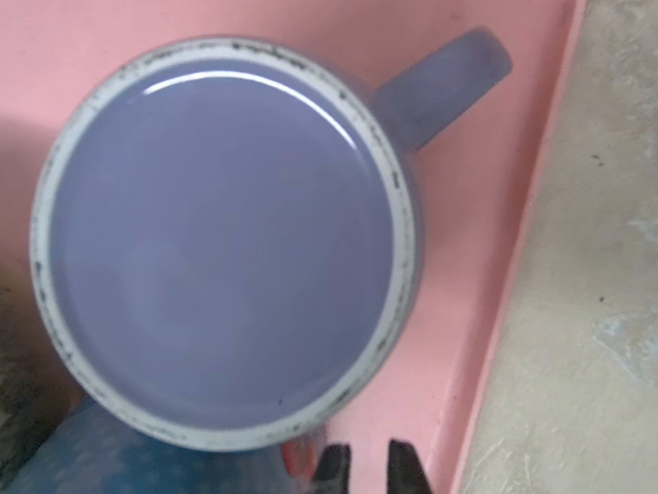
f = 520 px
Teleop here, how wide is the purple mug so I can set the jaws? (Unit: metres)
0.072 meters
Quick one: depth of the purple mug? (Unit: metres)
0.099 meters
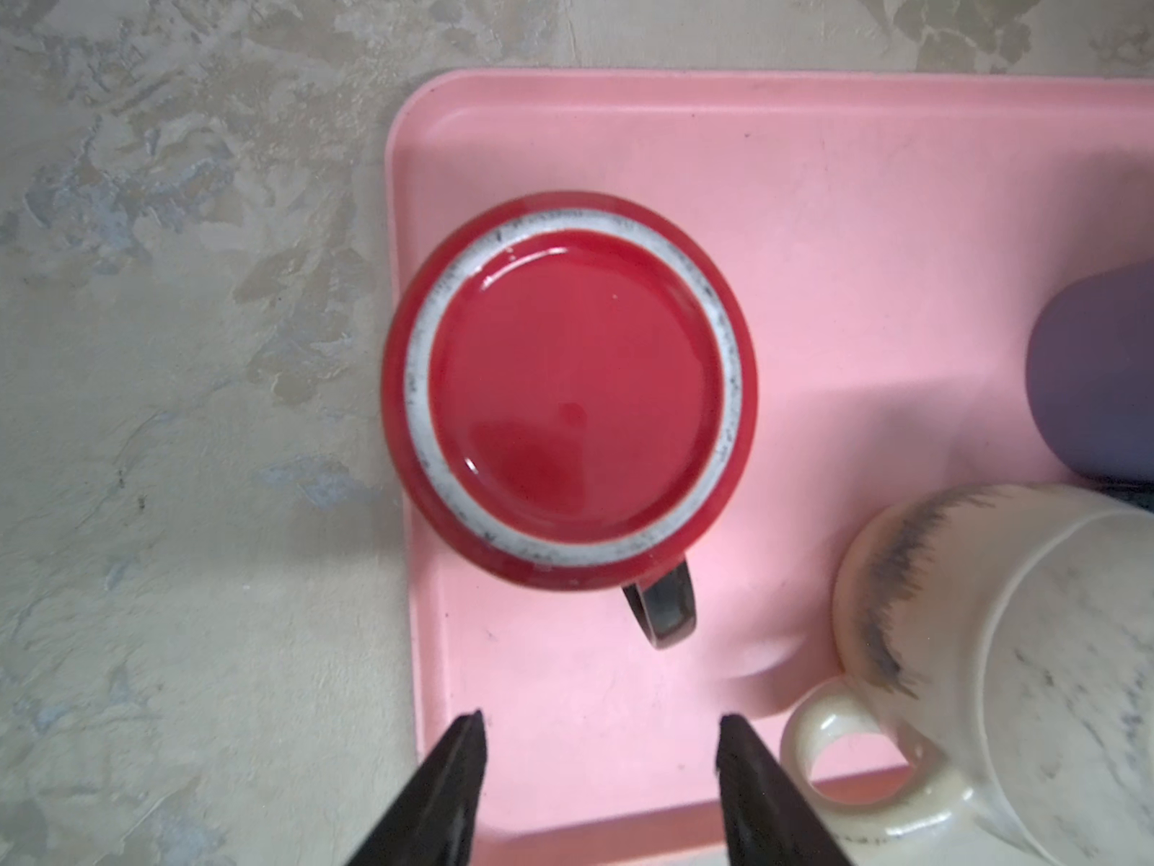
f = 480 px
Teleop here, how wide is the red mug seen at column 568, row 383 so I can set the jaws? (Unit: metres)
0.078 meters
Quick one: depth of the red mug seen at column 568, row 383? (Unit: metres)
0.104 meters
